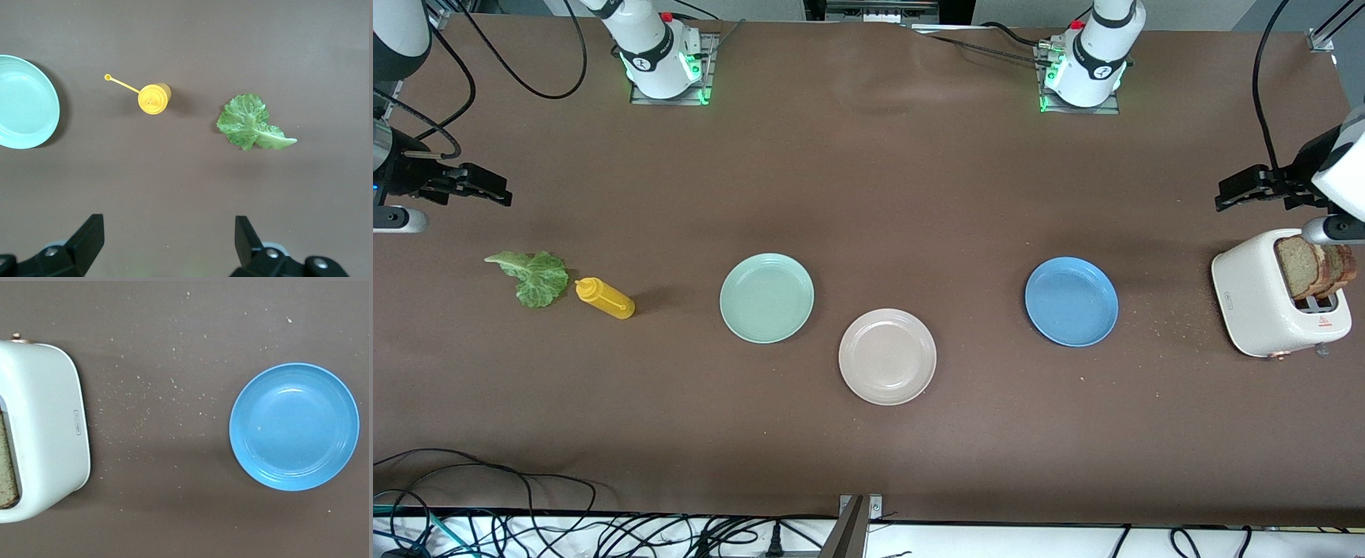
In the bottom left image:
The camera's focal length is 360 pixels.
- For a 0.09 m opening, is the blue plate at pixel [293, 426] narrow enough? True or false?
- False
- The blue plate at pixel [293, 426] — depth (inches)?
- 22.1 in
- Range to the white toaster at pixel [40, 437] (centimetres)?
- 43.2 cm
